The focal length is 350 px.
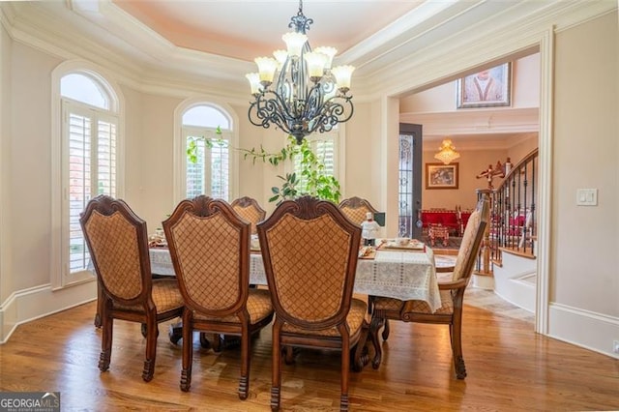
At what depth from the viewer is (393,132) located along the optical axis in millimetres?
4641

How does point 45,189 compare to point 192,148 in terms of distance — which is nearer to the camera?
point 45,189

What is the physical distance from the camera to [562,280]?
2.80 meters

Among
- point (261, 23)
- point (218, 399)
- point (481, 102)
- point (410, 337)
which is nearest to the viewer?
point (218, 399)

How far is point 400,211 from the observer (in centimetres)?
593

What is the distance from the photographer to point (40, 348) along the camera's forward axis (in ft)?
8.34

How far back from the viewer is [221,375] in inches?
87.0

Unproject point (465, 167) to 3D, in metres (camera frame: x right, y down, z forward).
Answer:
(4.50, -1.10, 10.06)

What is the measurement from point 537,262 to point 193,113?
444 centimetres

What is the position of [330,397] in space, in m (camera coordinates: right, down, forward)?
(0.12, 1.08, 1.97)

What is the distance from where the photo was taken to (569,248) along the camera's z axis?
2762mm

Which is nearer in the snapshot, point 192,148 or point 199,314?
point 199,314

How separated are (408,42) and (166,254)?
3.20 meters

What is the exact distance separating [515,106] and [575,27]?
4.31 m

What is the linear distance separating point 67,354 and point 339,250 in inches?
85.4

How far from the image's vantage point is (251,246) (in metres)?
2.54

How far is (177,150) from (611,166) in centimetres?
453

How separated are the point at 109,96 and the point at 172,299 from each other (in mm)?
2948

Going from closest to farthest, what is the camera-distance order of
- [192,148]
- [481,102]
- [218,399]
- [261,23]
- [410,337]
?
[218,399]
[410,337]
[261,23]
[192,148]
[481,102]

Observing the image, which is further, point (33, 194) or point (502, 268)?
point (502, 268)

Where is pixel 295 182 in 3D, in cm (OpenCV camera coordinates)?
(-20, -33, 491)

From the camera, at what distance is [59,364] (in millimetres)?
2314

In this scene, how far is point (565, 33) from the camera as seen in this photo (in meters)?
2.78
